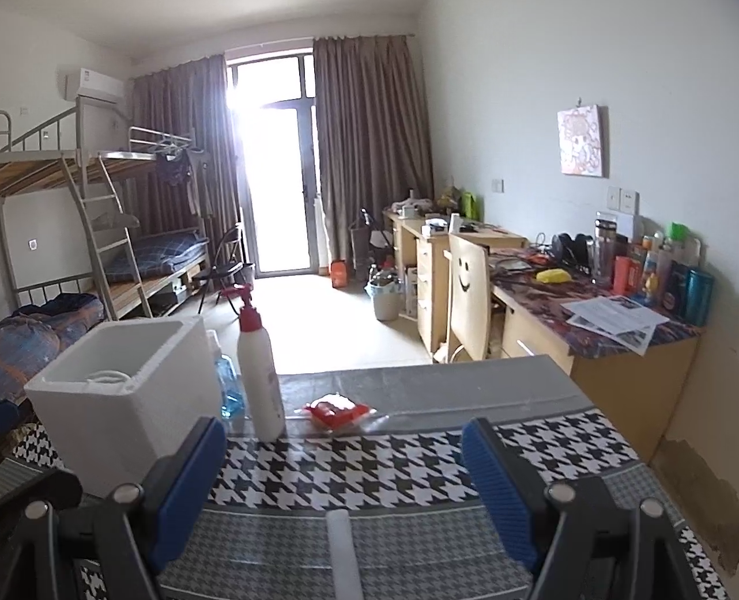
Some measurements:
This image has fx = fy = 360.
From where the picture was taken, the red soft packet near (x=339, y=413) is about 43 cm away.
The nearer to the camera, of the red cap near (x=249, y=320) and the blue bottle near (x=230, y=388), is the red cap.
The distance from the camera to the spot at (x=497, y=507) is 8 cm.
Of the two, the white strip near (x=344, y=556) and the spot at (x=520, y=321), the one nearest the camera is the white strip near (x=344, y=556).
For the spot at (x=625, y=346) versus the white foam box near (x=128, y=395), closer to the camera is the white foam box near (x=128, y=395).
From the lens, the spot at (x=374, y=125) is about 344 cm away.
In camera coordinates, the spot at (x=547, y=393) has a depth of 48 cm.
